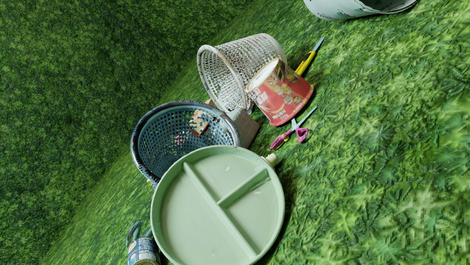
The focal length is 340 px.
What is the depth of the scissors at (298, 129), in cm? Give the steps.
Opposite edges: (270, 149), (317, 107)
Real span parallel to the image plane ≈ 13.3 cm
Span in pixels = √((317 - 270)² + (149 - 107)²) = 63 px
Distance = focal length · real span / span in pixels = 340 · 13.3 / 63 = 71.8 cm
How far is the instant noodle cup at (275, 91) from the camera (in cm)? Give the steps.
Opposite edges: (271, 125), (312, 84)
Real span parallel to the image plane ≈ 13.7 cm
Span in pixels = √((312 - 271)² + (125 - 84)²) = 58 px
Distance = focal length · real span / span in pixels = 340 · 13.7 / 58 = 80.3 cm
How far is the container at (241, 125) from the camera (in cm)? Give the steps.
Opposite edges: (225, 114), (254, 137)
Real span parallel to the image plane ≈ 9.6 cm
Span in pixels = √((254 - 225)² + (137 - 114)²) = 37 px
Distance = focal length · real span / span in pixels = 340 · 9.6 / 37 = 88.2 cm
